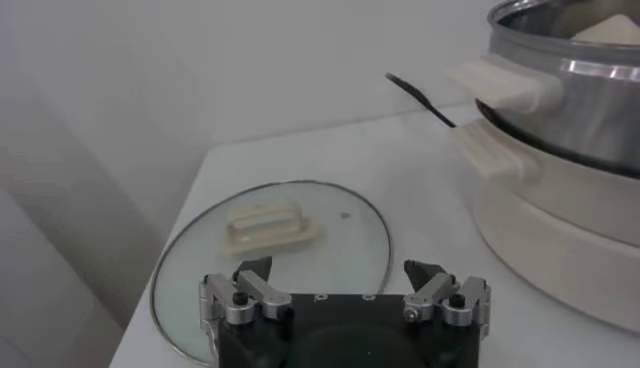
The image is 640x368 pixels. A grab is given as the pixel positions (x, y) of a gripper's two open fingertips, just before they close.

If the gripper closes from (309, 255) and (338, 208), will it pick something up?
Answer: No

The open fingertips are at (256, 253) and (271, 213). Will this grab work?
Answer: Yes

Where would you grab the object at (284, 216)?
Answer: [[277, 254], [307, 206]]

